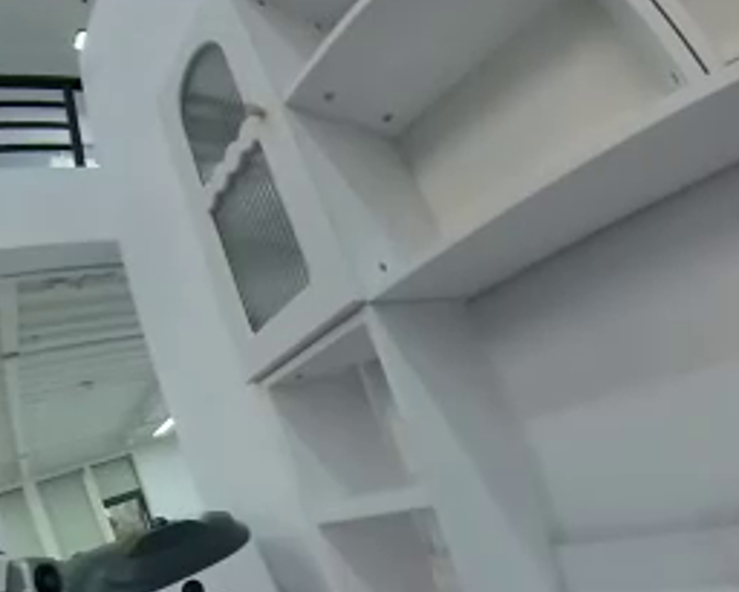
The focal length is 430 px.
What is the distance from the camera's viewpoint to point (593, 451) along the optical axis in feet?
1.881

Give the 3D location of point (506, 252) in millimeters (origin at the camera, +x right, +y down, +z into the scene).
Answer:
(167, -57, 549)

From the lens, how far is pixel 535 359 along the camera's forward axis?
645 mm

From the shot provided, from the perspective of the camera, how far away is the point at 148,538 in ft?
2.594

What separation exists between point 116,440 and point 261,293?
4030 millimetres

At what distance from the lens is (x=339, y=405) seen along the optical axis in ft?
2.573

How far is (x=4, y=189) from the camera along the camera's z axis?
162.9 cm

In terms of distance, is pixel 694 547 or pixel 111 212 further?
pixel 111 212

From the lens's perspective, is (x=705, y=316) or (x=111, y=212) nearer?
(x=705, y=316)

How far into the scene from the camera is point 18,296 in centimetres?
213.1

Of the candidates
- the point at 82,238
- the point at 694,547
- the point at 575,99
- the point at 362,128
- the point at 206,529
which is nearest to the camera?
the point at 694,547

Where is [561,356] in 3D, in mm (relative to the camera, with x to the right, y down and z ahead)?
(281, 77, 617)

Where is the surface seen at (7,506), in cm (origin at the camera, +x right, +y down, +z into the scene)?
(-358.4, 177.8, 310.9)

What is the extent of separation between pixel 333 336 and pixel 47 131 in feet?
8.434

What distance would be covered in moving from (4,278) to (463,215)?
7.155 feet

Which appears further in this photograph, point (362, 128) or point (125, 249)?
point (125, 249)

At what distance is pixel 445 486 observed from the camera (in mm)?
486

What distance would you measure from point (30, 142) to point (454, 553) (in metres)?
2.806

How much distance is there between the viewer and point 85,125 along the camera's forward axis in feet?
7.531

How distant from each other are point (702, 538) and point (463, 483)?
0.342 meters

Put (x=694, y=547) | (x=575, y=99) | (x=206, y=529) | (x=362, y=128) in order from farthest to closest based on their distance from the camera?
(x=206, y=529)
(x=362, y=128)
(x=575, y=99)
(x=694, y=547)

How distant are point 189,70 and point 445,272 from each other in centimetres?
64.0

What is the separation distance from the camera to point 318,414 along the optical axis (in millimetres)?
744
